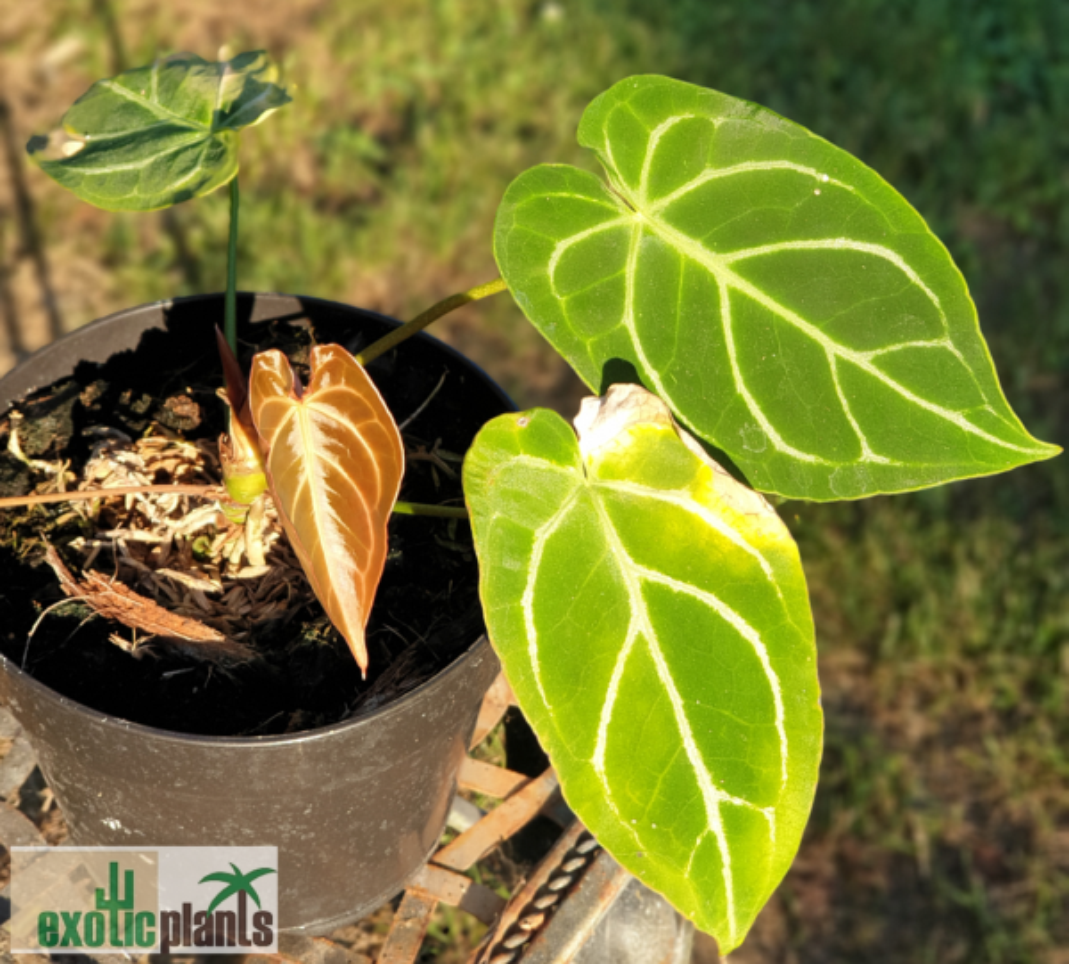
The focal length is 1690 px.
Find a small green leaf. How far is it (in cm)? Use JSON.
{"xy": [651, 647], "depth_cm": 35.6}
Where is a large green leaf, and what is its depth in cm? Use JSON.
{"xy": [758, 296], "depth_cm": 36.8}
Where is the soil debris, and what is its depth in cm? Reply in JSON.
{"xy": [146, 615], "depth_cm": 38.9}
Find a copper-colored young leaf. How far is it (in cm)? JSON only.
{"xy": [332, 476], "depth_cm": 35.4}
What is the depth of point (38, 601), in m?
0.40
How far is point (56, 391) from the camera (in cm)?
43.2
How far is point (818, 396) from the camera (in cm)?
36.1
